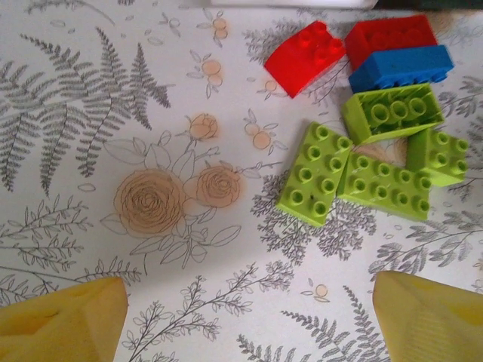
Q: Tell the distance of the fingers tips to the red lego @ (309,52). (Unit: millimeters) No need to be exact.
A: 166 millimetres
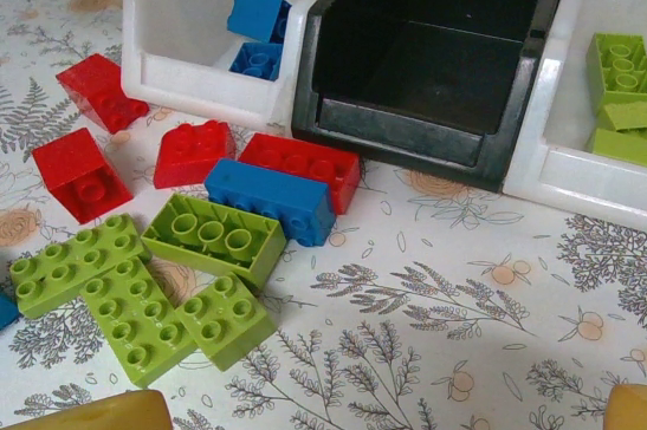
Q: Tell the distance of the fingers tips to the lime brick @ (49,278). (Unit: millimeters) No need to be exact.
A: 221 millimetres
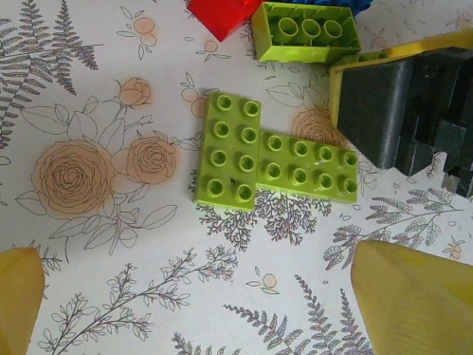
Q: Tell the distance of the fingers tips to the lime brick @ (297,165). (Unit: millimeters) No need to be exact.
A: 133 millimetres
